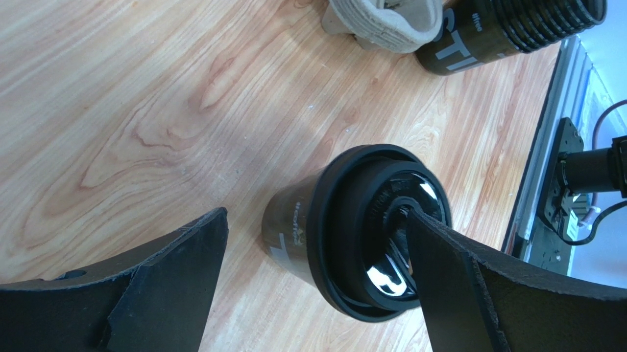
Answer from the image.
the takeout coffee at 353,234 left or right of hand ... right
